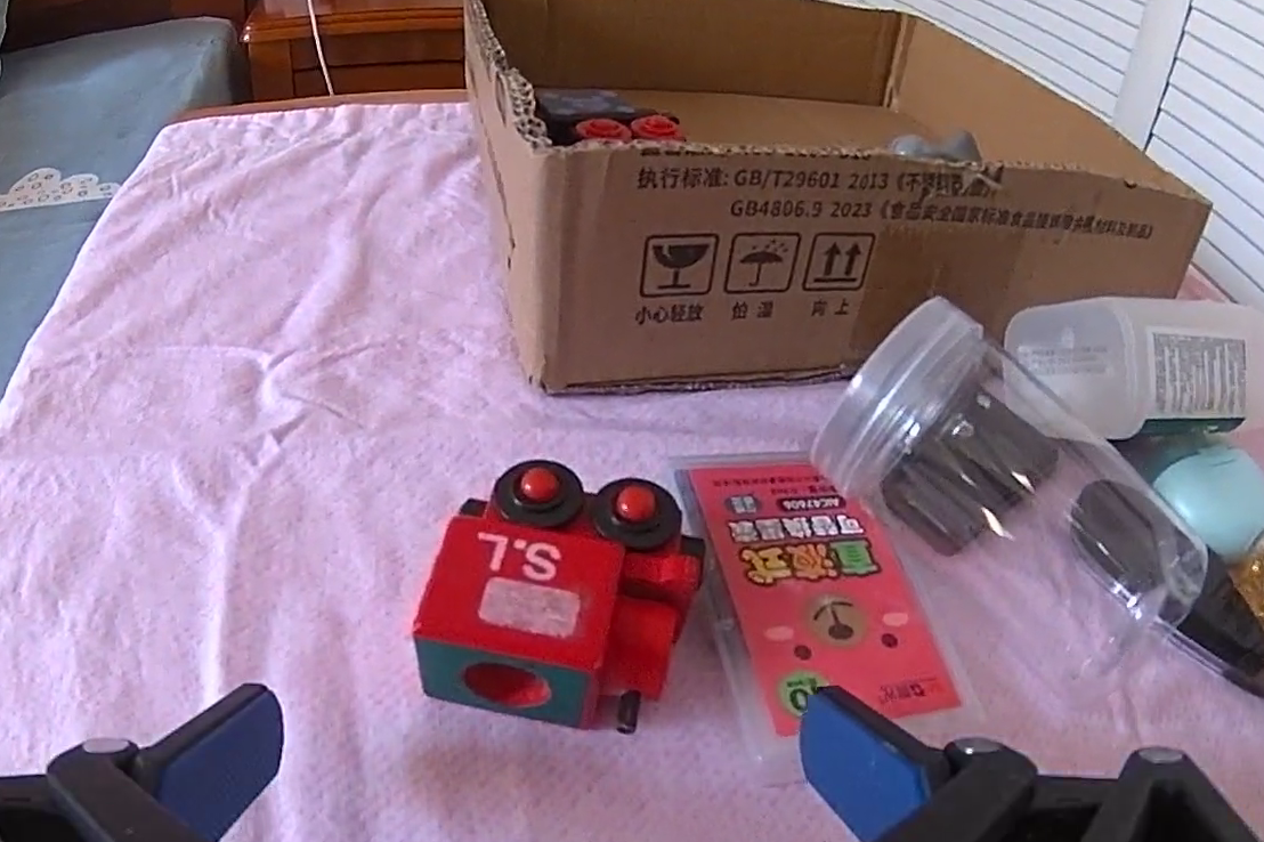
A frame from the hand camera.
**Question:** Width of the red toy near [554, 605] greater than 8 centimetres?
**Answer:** no

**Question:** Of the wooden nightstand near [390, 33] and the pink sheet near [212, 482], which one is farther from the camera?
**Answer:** wooden nightstand

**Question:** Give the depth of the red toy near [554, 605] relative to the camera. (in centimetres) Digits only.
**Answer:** 15.8

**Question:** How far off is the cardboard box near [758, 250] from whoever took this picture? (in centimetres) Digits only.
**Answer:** 21.7

